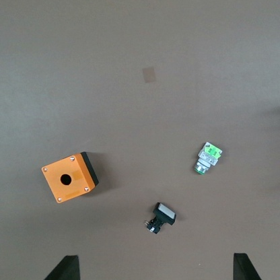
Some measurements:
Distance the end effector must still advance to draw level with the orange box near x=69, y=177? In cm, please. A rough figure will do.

33 cm

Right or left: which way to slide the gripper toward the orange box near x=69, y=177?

left

